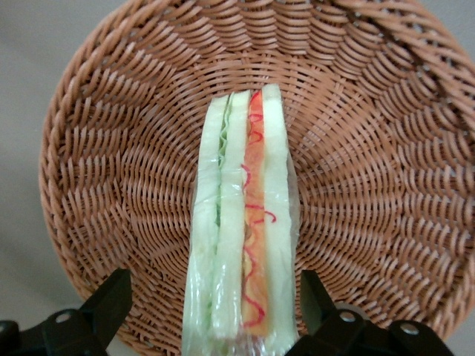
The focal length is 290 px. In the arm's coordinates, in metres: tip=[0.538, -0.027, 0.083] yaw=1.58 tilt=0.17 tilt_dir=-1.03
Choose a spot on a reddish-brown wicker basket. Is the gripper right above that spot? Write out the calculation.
Reddish-brown wicker basket: pixel (112, 185)
Going straight down, the gripper lands at: (218, 273)
Gap right in the picture ≈ -0.102 m
Gap up in the picture ≈ 0.031 m
Picture right, in the arm's axes = (cos(yaw), sin(yaw)) = (cos(1.58), sin(1.58)) = (-0.009, 1.000)
Picture up, in the arm's axes = (-sin(yaw), cos(yaw)) = (-1.000, -0.009)
Move = gap right × picture right + gap up × picture up = -0.102 × (-0.009, 1.000) + 0.031 × (-1.000, -0.009) = (-0.030, -0.102) m
Goal = tip + move = (0.538, -0.027) + (-0.030, -0.102) = (0.508, -0.129) m
Length of the move = √((-0.030)² + (-0.102)²) = 0.106 m
Lined up (within 0.02 m)? 0.106 ≥ 0.02, so no
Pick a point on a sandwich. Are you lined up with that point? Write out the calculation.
Sandwich: pixel (242, 222)
Going straight down, the gripper lands at: (218, 273)
Gap right in the picture ≈ 0.016 m
Gap up in the picture ≈ 0.039 m
Picture right, in the arm's axes = (cos(yaw), sin(yaw)) = (cos(1.58), sin(1.58)) = (-0.009, 1.000)
Picture up, in the arm's axes = (-sin(yaw), cos(yaw)) = (-1.000, -0.009)
Move = gap right × picture right + gap up × picture up = 0.016 × (-0.009, 1.000) + 0.039 × (-1.000, -0.009) = (-0.039, 0.016) m
Goal = tip + move = (0.538, -0.027) + (-0.039, 0.016) = (0.499, -0.011) m
Length of the move = √((-0.039)² + 0.016²) = 0.042 m
Lined up (within 0.02 m)? 0.042 ≥ 0.02, so no
